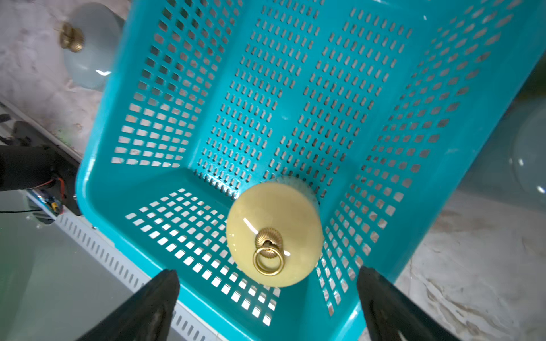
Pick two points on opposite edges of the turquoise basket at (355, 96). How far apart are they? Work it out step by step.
Physical size ≈ 29.2 cm
Edge pixels: (80, 169), (466, 169)
Size in the image = 466 − 80 = 386 px
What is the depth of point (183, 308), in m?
0.283
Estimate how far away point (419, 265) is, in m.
0.210
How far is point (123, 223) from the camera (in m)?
0.177
